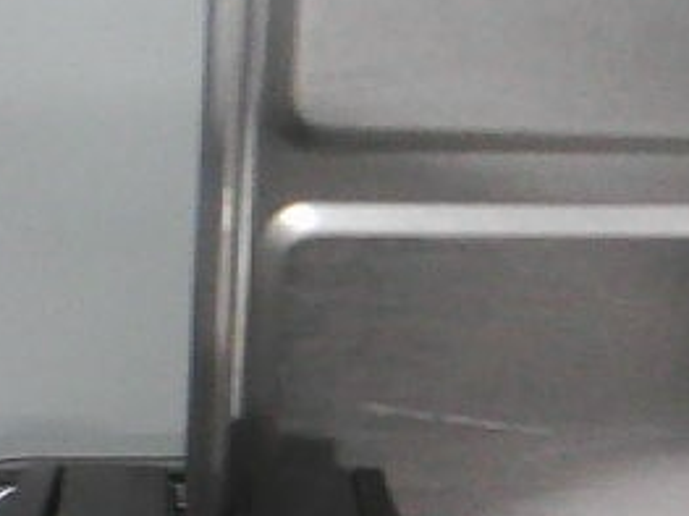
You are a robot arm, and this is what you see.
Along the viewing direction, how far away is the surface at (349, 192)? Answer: 0.13 m
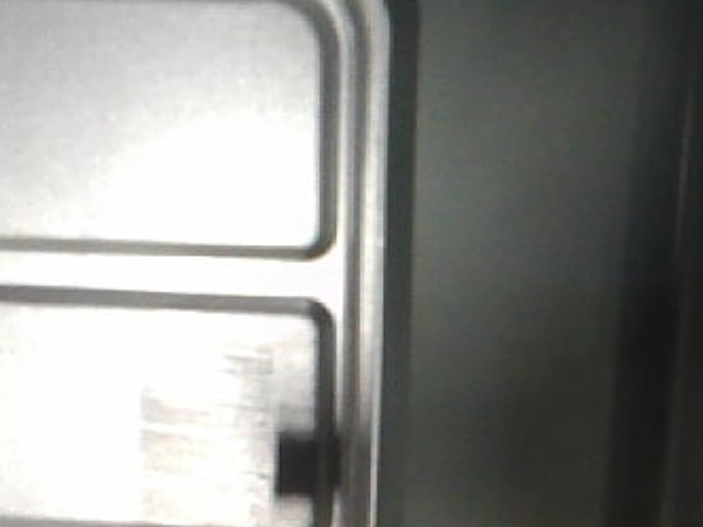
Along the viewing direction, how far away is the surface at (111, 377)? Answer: 0.16 m
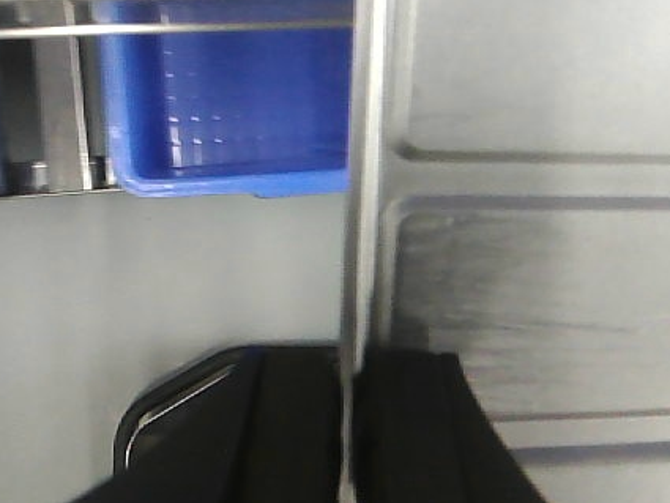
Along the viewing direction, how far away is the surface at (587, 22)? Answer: 0.13 m
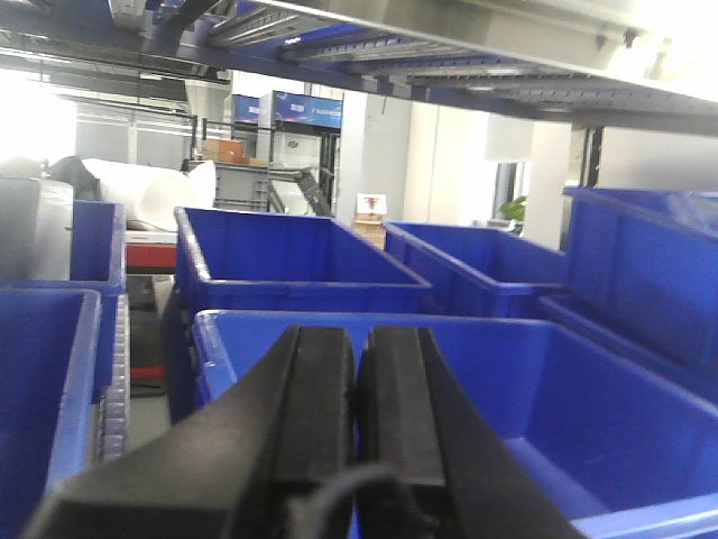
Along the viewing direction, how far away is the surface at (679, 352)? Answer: 0.69 m
